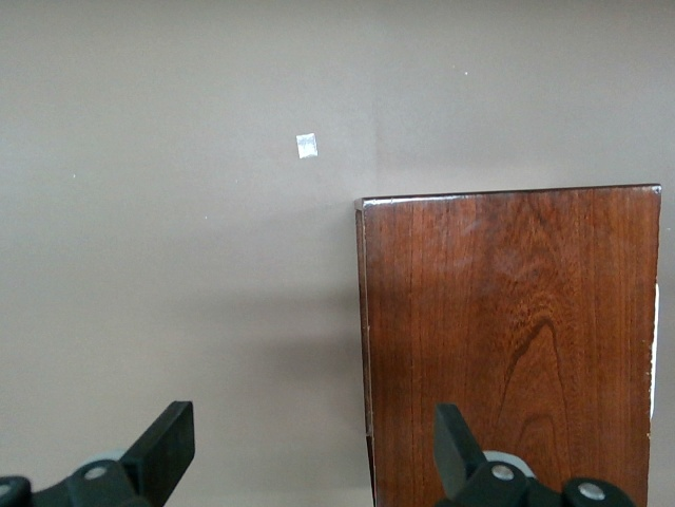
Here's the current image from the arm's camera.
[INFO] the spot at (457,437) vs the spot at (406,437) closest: the spot at (457,437)
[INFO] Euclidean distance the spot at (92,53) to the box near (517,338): 0.599 m
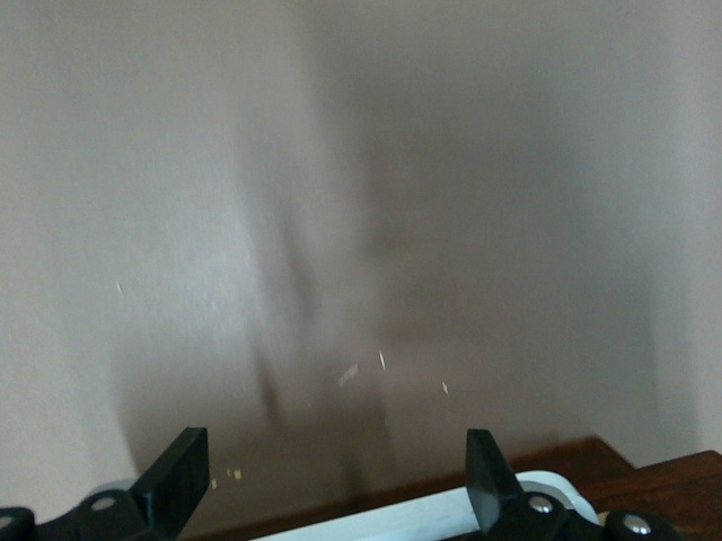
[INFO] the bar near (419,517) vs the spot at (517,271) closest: the bar near (419,517)
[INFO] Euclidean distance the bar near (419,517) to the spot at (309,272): 0.146 m
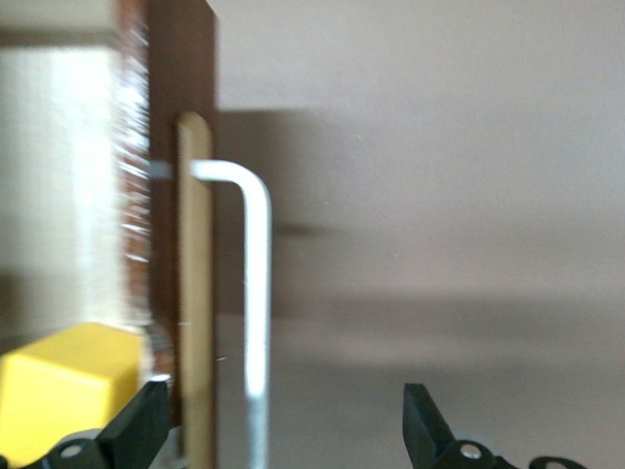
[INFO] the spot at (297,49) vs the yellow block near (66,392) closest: the yellow block near (66,392)
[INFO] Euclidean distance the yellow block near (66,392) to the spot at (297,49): 0.266 m
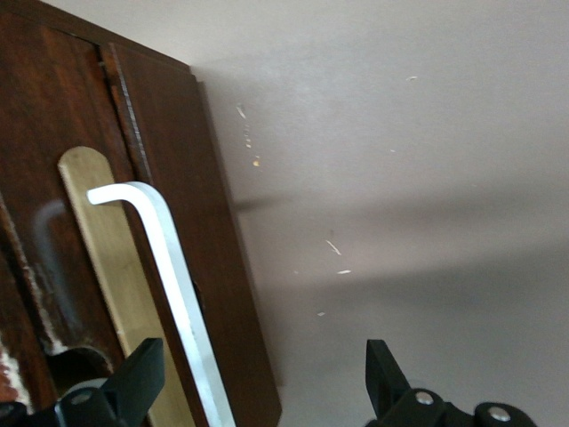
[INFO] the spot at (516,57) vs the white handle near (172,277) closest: the white handle near (172,277)
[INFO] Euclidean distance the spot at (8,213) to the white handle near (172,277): 0.066 m
